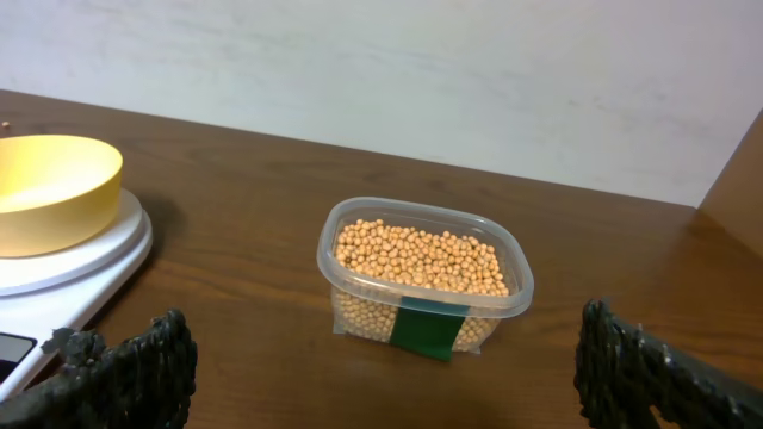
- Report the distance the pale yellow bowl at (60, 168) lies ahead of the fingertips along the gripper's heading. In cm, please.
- roughly 23.0 centimetres
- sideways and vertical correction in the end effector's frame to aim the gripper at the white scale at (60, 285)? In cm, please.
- 22.5 centimetres left; 8.8 centimetres down
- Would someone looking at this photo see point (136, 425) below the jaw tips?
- yes
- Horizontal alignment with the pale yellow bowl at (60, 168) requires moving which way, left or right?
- left
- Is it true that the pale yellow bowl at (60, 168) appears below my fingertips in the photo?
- no
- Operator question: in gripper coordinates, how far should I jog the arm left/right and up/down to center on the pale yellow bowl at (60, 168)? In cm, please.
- 26.4 centimetres left; 2.7 centimetres down
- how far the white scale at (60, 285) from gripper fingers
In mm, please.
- roughly 284 millimetres
